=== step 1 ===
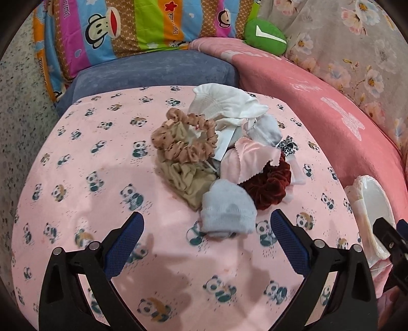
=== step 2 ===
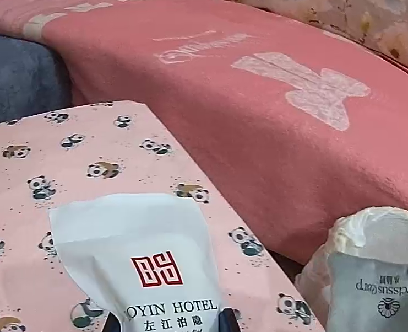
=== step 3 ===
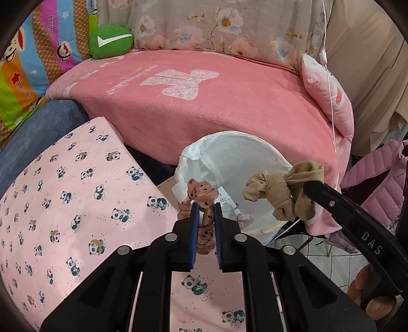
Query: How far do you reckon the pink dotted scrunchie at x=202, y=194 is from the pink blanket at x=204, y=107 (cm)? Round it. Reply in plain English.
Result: As the crow flies, the pink dotted scrunchie at x=202, y=194 to the pink blanket at x=204, y=107 is 31 cm.
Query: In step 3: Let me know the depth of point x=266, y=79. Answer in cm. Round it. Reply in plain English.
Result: Point x=266, y=79 lies at roughly 57 cm from the camera.
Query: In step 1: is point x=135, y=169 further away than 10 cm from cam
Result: Yes.
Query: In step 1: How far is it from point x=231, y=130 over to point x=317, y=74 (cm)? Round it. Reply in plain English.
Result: The distance from point x=231, y=130 to point x=317, y=74 is 115 cm.
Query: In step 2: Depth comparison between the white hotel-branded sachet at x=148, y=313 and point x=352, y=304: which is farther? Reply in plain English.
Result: As for the white hotel-branded sachet at x=148, y=313 and point x=352, y=304, the farther away is point x=352, y=304.
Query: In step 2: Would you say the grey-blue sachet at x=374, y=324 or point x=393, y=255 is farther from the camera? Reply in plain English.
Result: Between the grey-blue sachet at x=374, y=324 and point x=393, y=255, the more distant from the lens is point x=393, y=255.
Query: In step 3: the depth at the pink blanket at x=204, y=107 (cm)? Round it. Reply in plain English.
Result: The depth of the pink blanket at x=204, y=107 is 38 cm.
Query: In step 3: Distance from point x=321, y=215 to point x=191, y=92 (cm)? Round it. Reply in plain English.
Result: As the crow flies, point x=191, y=92 to point x=321, y=215 is 60 cm.
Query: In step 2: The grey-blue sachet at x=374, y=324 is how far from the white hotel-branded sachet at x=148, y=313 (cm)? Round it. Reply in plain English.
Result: The straight-line distance between the white hotel-branded sachet at x=148, y=313 and the grey-blue sachet at x=374, y=324 is 12 cm.
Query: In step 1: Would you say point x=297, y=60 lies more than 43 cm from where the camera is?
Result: Yes.
